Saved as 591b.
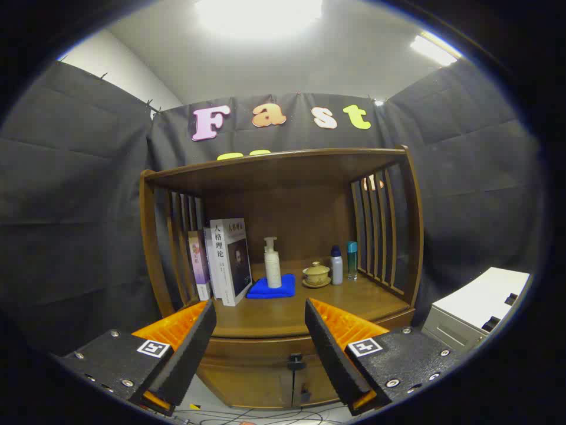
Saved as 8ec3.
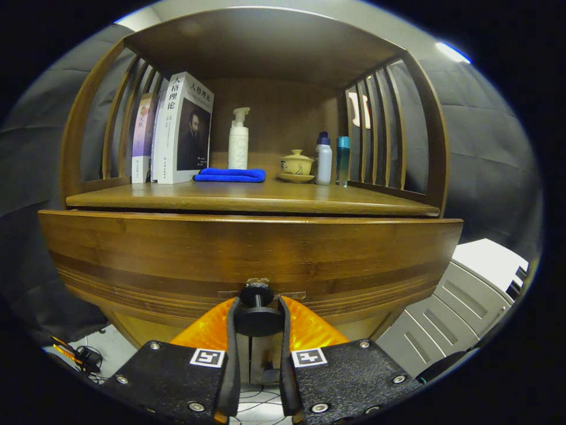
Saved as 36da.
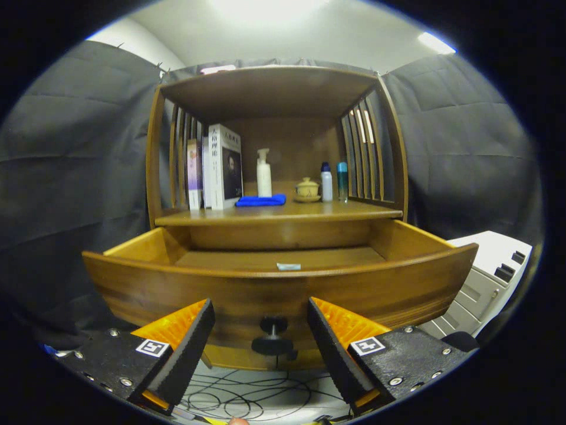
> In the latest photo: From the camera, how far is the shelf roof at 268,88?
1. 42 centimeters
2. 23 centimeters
1. 42 centimeters
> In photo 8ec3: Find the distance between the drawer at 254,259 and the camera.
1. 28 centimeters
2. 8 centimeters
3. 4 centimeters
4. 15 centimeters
4. 15 centimeters
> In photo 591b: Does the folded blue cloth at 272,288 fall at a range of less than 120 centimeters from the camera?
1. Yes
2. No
1. Yes
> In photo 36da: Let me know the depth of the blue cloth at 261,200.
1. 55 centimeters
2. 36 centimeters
1. 55 centimeters
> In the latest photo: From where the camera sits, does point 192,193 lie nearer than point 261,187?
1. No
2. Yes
2. Yes
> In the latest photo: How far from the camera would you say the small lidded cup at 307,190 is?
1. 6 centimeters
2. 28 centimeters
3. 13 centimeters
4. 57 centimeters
4. 57 centimeters
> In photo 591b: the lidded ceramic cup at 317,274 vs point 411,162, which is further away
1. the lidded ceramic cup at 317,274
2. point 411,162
1. the lidded ceramic cup at 317,274
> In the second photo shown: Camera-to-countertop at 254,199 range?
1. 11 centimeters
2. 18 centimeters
2. 18 centimeters
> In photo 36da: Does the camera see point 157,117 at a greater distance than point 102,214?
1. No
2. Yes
1. No
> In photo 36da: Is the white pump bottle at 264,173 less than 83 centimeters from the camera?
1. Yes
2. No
1. Yes
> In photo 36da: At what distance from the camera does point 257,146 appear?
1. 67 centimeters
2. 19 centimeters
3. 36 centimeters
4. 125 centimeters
1. 67 centimeters
